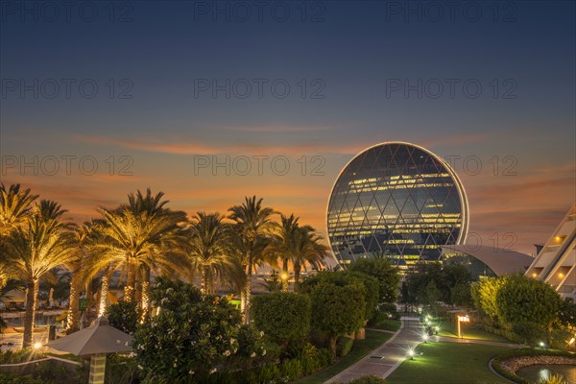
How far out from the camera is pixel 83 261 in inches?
1538

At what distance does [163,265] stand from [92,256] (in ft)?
16.0

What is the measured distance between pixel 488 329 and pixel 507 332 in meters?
6.03

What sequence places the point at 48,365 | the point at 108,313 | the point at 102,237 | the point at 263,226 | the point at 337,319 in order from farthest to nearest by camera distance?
the point at 263,226, the point at 102,237, the point at 337,319, the point at 108,313, the point at 48,365

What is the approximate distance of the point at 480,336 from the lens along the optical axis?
44.5 m

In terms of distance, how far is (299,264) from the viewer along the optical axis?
49.3 meters

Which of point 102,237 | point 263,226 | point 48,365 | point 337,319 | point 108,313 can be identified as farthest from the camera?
point 263,226

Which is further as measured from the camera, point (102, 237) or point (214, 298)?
point (102, 237)

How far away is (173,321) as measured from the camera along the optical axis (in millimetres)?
17859

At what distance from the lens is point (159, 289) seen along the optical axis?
20.6 m

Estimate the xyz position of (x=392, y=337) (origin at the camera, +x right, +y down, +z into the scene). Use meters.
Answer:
(9.53, 13.31, 43.91)

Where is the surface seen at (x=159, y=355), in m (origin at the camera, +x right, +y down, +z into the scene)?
(-4.66, 5.95, 17.44)

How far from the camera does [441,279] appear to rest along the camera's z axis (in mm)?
76375

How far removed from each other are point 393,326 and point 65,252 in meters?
34.8

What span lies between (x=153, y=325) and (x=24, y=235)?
1935 cm

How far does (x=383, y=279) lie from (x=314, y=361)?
35.1 metres

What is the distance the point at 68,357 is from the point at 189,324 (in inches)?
373

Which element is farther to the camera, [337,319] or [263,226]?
[263,226]

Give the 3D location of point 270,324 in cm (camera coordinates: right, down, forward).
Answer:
(-102, 761, 2747)

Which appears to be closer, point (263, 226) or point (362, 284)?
point (362, 284)

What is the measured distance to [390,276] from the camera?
201ft

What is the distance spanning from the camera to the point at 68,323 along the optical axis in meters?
38.3

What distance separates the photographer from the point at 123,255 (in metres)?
33.1
